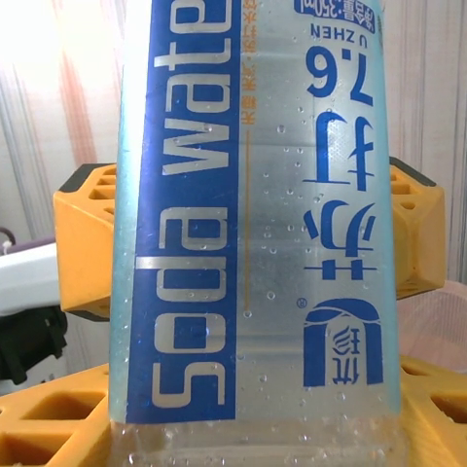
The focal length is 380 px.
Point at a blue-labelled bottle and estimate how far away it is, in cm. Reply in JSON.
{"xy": [254, 345], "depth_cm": 5.8}
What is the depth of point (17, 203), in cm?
68.3
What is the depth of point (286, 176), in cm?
6.1
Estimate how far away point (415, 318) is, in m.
0.66
